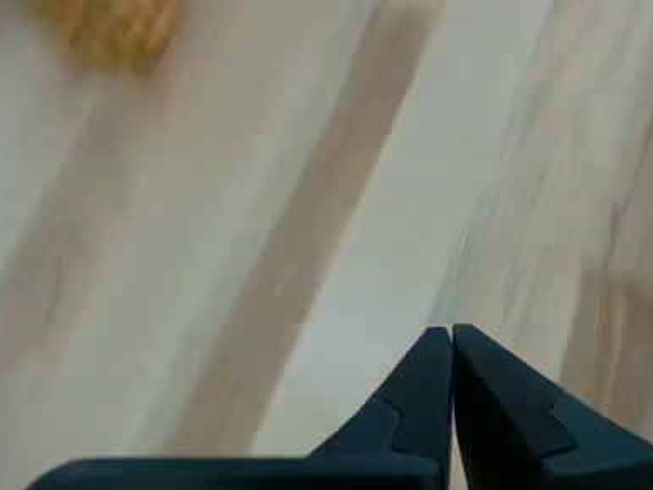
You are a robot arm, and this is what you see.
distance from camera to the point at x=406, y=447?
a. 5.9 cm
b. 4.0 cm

a

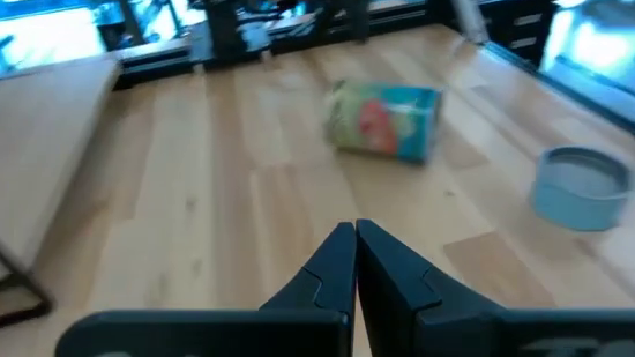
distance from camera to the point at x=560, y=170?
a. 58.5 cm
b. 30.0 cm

b

